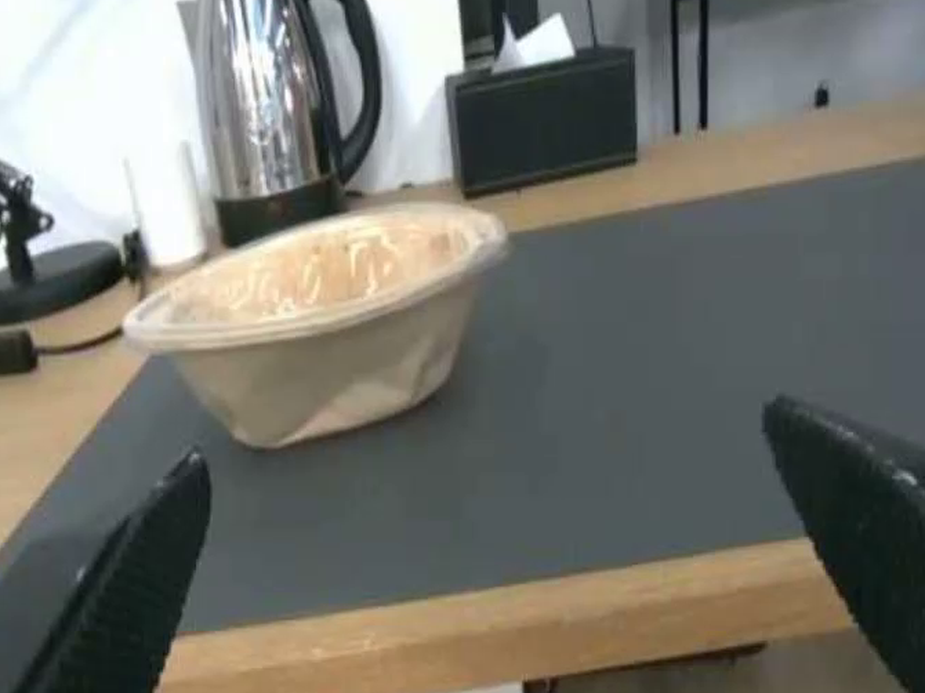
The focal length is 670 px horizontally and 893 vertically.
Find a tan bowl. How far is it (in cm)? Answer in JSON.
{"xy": [319, 315], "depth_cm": 30.3}
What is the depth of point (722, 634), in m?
0.233
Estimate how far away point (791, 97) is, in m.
2.712
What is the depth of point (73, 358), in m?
0.568
